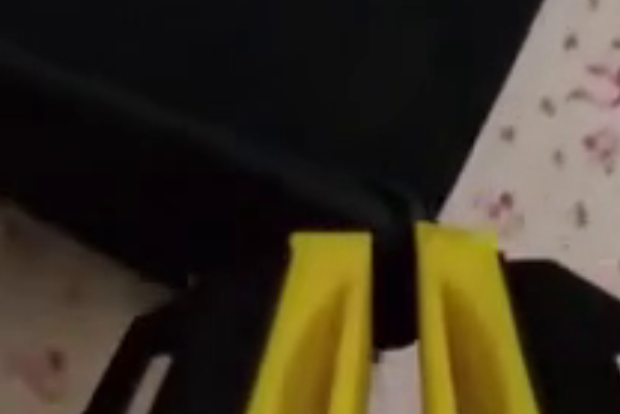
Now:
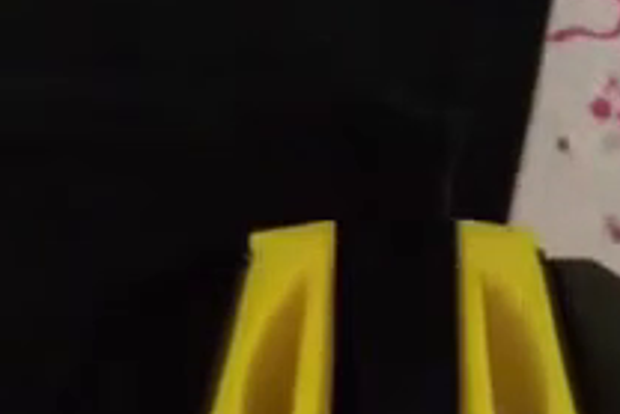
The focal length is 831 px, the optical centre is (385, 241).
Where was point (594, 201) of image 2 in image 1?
[570, 194]
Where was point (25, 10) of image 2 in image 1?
out of view
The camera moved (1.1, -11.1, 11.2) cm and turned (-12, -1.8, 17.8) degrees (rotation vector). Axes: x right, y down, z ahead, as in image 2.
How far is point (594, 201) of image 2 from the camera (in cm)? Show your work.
Same point in image 1: (570, 194)
Lens distortion: small
With the camera's turn undone = (570, 194) rotated by (12, 1.8, -17.8) degrees = (553, -46)
Parallax in y = -46 - 201 = -247 px
Pixels from centre = -46 - 241 = -287 px
Depth = (focal length × move down - pixels from centre × move ahead) / parallax = (831 × (-11.1) - (-287) × 11.2) / (-247) = (-9224.1 - (-3214.4)) / (-247) = -6009.7 / (-247) = 24.3 cm
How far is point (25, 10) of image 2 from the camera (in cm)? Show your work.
Same point in image 1: out of view, so can't triangulate
Depth by eye ≈ 23.1 cm
